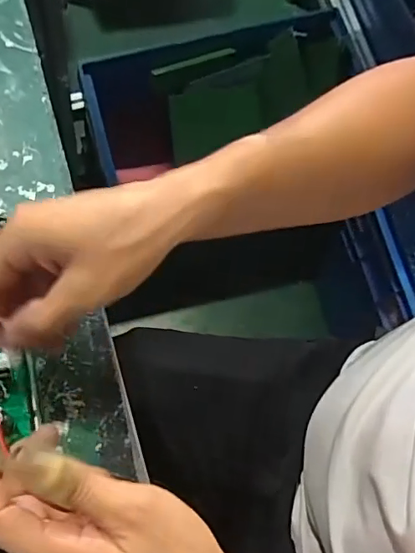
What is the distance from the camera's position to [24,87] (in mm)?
385

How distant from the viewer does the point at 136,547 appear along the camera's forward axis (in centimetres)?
19.8

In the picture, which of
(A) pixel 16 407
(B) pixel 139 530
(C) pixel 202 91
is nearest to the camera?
(B) pixel 139 530

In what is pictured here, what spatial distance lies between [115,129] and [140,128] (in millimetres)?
54

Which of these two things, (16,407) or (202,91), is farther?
(202,91)

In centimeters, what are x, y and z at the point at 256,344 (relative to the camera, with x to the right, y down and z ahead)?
(4.8, 8.2, 56.9)

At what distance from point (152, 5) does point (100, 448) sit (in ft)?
4.29

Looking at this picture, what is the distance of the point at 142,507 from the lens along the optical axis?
207 millimetres

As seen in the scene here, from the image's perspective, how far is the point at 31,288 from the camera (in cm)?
29.0

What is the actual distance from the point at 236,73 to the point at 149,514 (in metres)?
0.96

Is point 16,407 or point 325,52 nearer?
point 16,407

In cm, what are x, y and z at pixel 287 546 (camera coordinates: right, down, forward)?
(6.8, 24.4, 42.6)

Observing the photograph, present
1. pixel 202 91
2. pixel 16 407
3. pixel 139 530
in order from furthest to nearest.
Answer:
pixel 202 91, pixel 16 407, pixel 139 530

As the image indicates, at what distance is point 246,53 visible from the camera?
104.3 cm

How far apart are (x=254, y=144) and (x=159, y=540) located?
0.22 m

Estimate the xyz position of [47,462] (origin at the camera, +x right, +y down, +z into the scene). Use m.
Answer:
(-0.072, 0.084, 0.199)

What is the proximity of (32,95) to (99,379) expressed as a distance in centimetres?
22.9

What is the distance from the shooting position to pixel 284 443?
1.518 ft

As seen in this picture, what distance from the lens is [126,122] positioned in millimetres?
993

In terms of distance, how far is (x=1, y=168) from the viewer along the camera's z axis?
0.36 metres

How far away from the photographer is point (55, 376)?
0.31 metres

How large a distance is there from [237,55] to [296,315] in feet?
1.83
